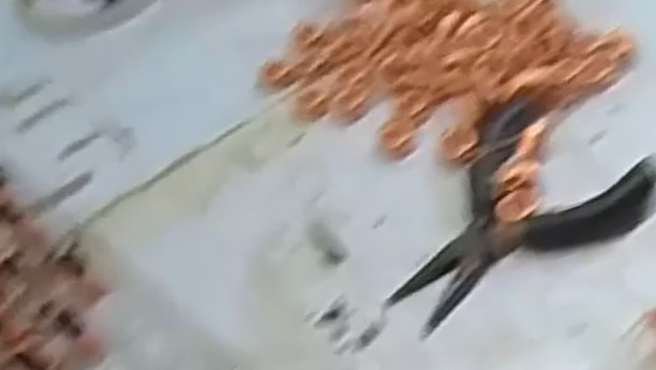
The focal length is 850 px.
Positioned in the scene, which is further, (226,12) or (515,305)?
(226,12)

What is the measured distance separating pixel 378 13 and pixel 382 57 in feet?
0.112

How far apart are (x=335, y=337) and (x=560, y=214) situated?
11.3 centimetres

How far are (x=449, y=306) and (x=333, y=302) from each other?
5.2 cm

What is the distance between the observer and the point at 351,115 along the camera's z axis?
1.460 ft

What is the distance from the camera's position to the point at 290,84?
47.4 cm

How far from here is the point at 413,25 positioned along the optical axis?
46.6cm

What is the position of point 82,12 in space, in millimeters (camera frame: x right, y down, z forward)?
(-152, -107, 575)

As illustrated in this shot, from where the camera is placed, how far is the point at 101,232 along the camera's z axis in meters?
0.420

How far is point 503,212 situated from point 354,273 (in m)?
0.072

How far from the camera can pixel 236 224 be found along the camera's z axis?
1.344 feet

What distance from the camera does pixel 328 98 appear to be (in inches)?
17.94

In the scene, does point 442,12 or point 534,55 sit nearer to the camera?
point 534,55

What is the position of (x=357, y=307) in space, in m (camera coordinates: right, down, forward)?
(0.013, 0.053, 0.365)

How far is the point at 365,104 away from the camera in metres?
0.445

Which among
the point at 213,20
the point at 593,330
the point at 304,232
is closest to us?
the point at 593,330

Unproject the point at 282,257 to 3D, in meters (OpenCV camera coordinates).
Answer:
(-0.020, 0.033, 0.392)

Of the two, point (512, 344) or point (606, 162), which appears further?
point (606, 162)

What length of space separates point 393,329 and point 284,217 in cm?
8.8

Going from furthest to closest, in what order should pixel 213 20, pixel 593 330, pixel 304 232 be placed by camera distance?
pixel 213 20, pixel 304 232, pixel 593 330

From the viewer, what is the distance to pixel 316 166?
1.402 ft

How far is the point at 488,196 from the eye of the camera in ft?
1.243

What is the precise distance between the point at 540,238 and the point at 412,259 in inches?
2.31
